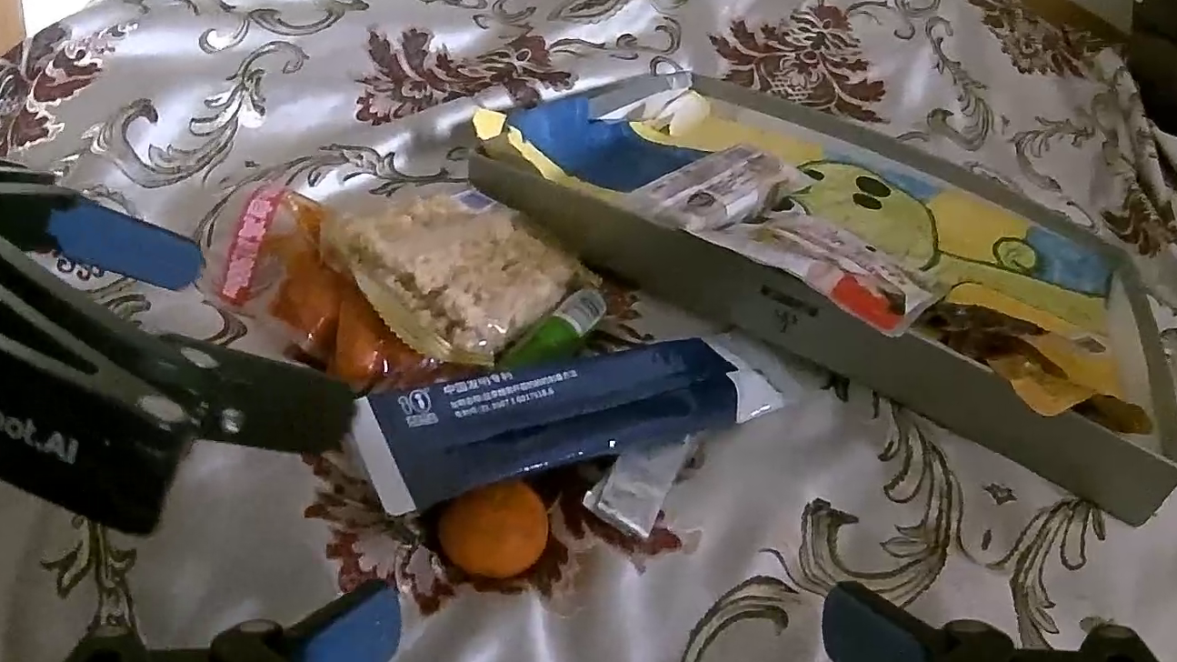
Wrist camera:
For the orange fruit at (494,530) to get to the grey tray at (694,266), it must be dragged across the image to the right.
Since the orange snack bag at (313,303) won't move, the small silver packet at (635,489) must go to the left in the image to meet it.
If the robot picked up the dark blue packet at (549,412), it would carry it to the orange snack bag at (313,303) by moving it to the left in the frame.
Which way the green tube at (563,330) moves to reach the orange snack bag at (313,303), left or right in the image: left.
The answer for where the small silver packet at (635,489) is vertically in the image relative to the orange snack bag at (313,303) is down.
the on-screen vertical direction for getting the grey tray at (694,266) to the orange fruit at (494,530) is down
